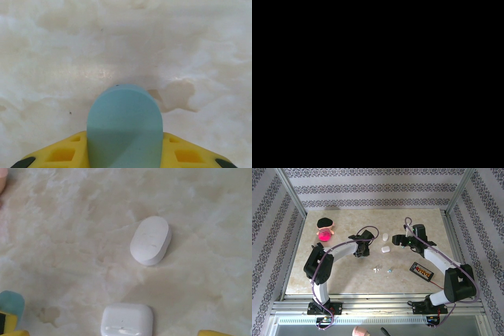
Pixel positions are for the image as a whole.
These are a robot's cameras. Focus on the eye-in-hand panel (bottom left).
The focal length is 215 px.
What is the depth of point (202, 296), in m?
0.226
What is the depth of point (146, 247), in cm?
24.8
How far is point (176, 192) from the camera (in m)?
0.289
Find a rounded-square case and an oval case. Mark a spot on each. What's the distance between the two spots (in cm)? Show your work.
Rounded-square case: pixel (126, 324), depth ≈ 22.9 cm
Oval case: pixel (151, 240), depth ≈ 24.7 cm
Difference across the image ≈ 9.6 cm
Depth difference = 24.7 - 22.9 = 1.8 cm
Straight-line distance = √(difference across the image² + depth difference²) = √(9.6² + 1.8²) = 9.8 cm
